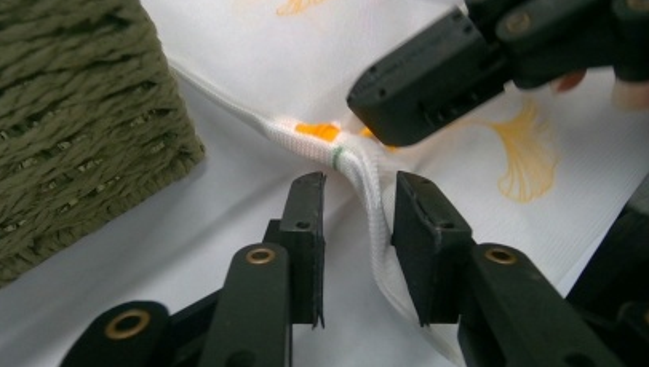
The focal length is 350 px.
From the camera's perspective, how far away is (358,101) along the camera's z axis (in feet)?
0.330

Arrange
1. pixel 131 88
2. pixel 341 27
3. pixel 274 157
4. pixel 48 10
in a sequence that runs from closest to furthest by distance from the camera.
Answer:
pixel 48 10 < pixel 131 88 < pixel 274 157 < pixel 341 27

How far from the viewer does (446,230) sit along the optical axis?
0.067 m

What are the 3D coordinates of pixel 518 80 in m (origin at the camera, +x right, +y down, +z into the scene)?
(0.050, -0.026, 0.088)

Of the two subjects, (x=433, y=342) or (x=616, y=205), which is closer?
(x=433, y=342)

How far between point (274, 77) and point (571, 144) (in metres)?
0.130

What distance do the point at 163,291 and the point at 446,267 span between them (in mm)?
87

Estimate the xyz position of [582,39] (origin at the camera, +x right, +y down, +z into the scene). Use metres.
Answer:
(0.059, -0.033, 0.078)

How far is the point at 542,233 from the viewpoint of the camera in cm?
12.9

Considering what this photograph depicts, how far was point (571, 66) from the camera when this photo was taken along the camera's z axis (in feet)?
0.261

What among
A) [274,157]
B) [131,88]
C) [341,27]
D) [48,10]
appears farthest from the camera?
[341,27]

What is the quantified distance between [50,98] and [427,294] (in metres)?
0.091

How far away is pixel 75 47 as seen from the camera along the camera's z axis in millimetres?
73

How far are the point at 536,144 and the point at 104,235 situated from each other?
0.169m

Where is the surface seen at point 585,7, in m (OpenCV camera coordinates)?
(0.057, -0.038, 0.074)

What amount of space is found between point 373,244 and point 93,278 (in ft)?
0.288

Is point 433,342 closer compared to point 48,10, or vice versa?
point 48,10

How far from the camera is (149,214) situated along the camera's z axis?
12.0 cm

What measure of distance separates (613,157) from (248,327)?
168 mm

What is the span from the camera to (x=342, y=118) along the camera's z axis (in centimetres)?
13.5

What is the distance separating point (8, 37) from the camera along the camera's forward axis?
0.065m

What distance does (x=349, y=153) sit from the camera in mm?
92

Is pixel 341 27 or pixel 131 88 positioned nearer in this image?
pixel 131 88
